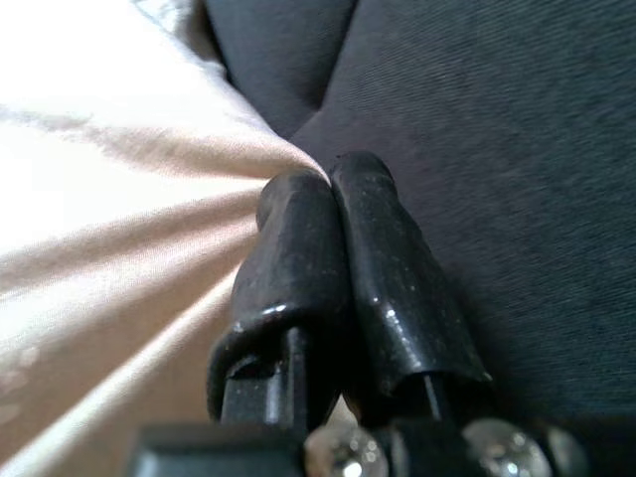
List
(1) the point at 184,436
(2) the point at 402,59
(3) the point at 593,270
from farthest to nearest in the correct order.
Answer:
(2) the point at 402,59 → (3) the point at 593,270 → (1) the point at 184,436

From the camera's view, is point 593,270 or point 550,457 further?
point 593,270

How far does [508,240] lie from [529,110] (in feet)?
0.144

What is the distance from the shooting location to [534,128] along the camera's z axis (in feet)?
0.423

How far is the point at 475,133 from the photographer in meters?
0.145

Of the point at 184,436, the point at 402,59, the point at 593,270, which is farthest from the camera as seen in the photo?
the point at 402,59

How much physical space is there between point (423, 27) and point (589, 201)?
8.9 cm

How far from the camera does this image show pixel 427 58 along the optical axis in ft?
0.517

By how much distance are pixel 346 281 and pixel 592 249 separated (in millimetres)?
100

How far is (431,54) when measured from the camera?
0.510 feet

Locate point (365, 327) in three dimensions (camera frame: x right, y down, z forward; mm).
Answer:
(7, 14, 61)

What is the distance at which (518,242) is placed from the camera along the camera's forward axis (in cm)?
13.8

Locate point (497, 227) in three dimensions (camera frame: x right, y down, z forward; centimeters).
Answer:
(6.4, -0.2, 14.3)

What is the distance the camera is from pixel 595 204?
0.391 ft

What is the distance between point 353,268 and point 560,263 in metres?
0.098

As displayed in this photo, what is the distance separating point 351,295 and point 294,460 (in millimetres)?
23

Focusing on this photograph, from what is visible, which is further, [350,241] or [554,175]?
[554,175]

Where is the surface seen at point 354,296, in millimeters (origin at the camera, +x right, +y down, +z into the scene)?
(5, 10, 61)

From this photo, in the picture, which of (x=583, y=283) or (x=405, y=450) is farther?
(x=583, y=283)

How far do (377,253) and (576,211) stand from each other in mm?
93

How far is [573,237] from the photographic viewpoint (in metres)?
0.125

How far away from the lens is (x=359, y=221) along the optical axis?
7.3cm

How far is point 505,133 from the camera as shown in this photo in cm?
13.7
